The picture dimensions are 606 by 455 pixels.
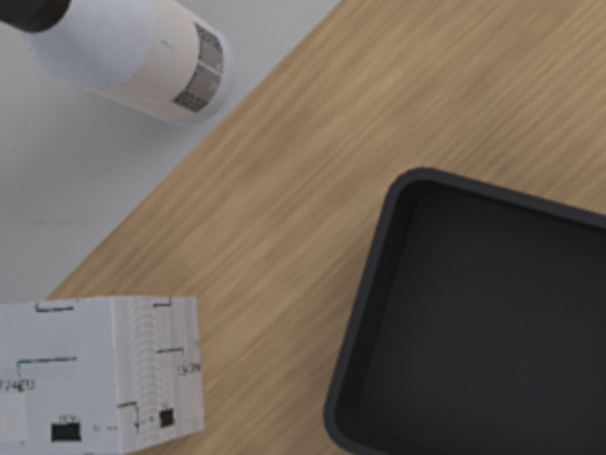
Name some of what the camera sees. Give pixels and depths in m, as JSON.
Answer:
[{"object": "bottle", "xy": [107, 29], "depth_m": 0.361}, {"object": "box", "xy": [25, 378], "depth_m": 0.391}, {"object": "tray", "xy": [519, 349], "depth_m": 0.404}]

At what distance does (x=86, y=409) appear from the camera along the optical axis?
0.38 m

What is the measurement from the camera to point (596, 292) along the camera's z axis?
0.40m

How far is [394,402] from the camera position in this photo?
419 millimetres

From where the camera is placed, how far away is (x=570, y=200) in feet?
1.33

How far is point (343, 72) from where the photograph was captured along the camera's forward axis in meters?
0.44

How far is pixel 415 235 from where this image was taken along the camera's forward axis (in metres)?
0.42

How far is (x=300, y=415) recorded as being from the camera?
1.431ft
